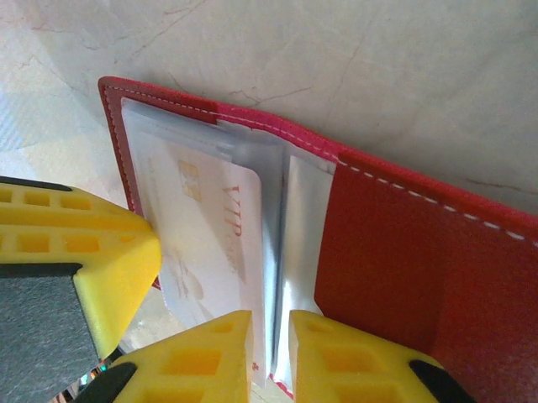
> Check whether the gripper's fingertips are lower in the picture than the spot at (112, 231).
yep
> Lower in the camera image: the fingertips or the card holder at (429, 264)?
the fingertips
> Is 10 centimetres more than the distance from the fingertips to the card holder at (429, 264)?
yep
